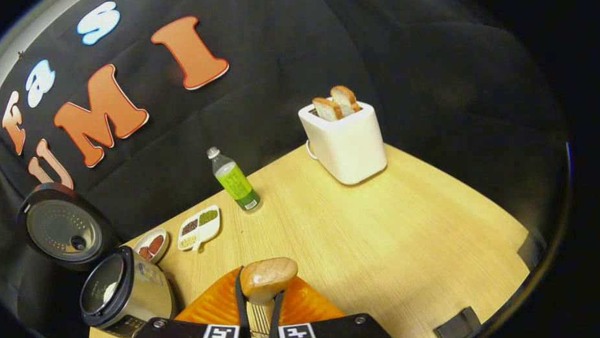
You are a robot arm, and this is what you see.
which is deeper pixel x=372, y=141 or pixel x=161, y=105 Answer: Pixel x=161, y=105
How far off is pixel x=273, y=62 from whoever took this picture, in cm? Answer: 62.0cm
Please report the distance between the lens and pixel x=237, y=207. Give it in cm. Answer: 58.8cm
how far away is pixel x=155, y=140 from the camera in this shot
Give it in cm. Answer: 58.2cm
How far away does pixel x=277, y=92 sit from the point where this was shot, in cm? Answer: 67.6cm
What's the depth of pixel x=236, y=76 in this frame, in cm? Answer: 60.3cm
